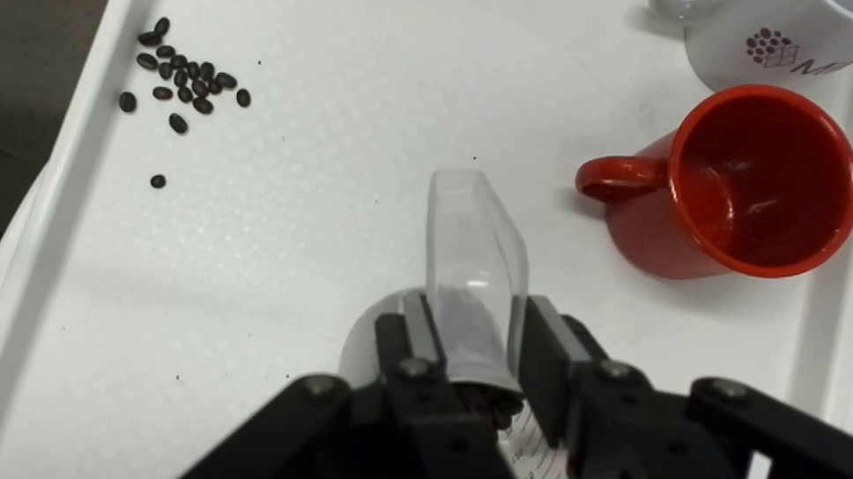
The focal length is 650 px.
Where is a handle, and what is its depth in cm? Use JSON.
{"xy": [617, 180], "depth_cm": 32.4}
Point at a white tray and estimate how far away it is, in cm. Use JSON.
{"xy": [487, 61], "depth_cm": 38.8}
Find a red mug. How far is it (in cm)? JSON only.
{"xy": [730, 200], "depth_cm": 36.7}
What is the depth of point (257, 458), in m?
0.102
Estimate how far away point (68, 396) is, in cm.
36.0
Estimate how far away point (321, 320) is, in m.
0.369
